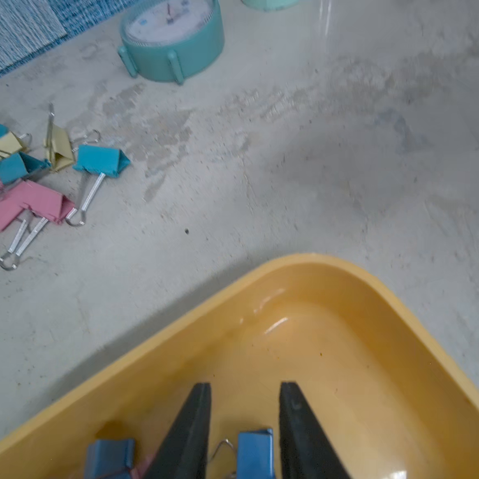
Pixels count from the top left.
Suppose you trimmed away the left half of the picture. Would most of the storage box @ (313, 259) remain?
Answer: Yes.
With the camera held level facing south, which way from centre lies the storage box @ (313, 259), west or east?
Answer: West.
